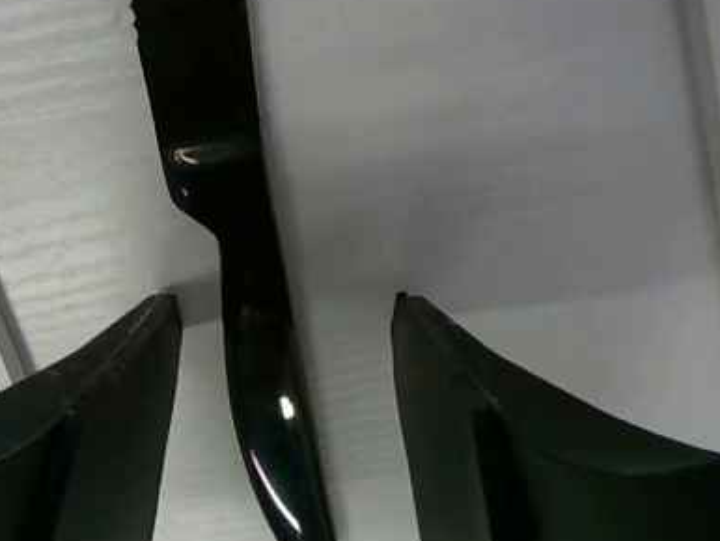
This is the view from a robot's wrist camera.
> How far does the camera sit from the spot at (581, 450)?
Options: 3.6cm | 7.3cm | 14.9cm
7.3cm
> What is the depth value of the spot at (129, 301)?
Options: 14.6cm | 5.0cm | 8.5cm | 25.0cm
14.6cm
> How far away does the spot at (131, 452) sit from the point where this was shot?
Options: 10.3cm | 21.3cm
10.3cm
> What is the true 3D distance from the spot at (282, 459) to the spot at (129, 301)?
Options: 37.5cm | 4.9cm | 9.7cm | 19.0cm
4.9cm
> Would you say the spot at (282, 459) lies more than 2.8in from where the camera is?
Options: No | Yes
Yes
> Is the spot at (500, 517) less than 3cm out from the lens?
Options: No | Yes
No
